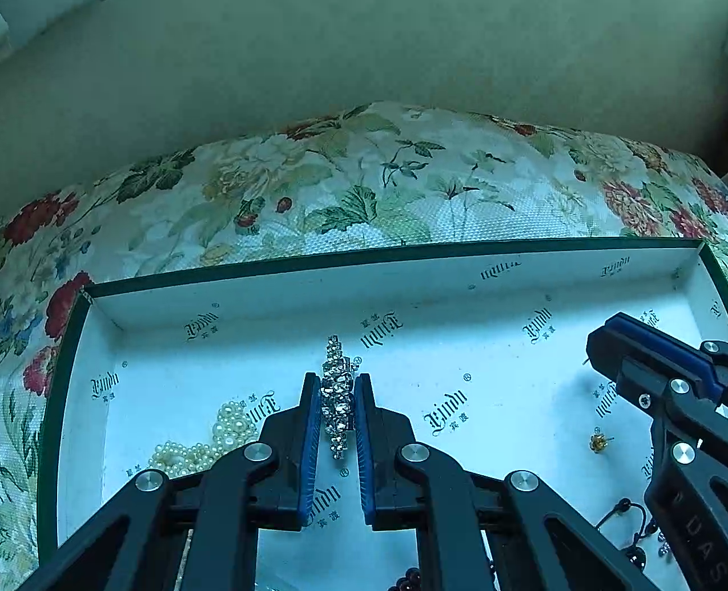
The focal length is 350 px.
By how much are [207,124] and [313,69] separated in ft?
0.366

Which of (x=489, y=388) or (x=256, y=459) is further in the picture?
(x=489, y=388)

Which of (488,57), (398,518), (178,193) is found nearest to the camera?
(398,518)

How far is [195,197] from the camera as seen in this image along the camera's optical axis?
216 mm

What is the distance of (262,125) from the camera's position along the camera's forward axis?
0.988ft

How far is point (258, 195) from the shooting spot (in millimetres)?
200

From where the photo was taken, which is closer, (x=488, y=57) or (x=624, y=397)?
(x=624, y=397)

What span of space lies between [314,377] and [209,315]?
0.053 m

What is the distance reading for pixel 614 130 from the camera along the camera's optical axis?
0.357m

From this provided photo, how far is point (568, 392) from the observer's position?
12.7cm

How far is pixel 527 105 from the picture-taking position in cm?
32.8

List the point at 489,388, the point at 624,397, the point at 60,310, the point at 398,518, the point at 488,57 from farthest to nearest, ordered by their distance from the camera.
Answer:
the point at 488,57 → the point at 60,310 → the point at 489,388 → the point at 624,397 → the point at 398,518

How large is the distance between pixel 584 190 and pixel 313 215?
0.663ft

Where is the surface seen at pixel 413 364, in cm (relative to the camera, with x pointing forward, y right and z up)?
(13.5, 2.0, -2.7)

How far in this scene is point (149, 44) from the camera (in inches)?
7.95

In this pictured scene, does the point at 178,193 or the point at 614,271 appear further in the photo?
the point at 178,193

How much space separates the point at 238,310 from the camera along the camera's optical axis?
134 millimetres

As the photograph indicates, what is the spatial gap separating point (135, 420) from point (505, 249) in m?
0.166

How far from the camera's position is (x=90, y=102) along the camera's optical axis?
0.219 metres

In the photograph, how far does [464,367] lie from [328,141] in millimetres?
171

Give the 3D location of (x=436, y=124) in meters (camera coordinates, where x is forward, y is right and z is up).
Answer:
(0.234, 0.055, 0.125)

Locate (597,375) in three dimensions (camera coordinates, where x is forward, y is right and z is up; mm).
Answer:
(130, 106, -35)

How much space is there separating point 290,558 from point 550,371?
12.4cm
